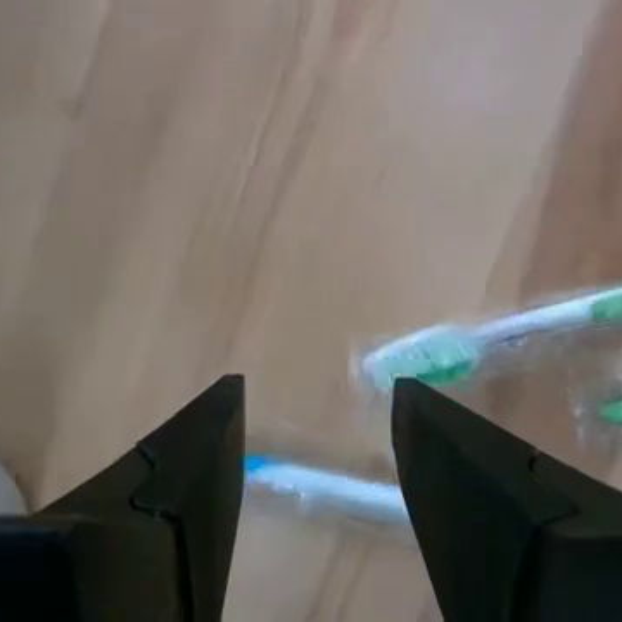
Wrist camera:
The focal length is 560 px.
the green-handled toothbrush at (576, 320) offset left or right of the fingertips: right 8cm
approach-axis distance from the jaw tips to the green-handled toothbrush at (576, 320): 6cm
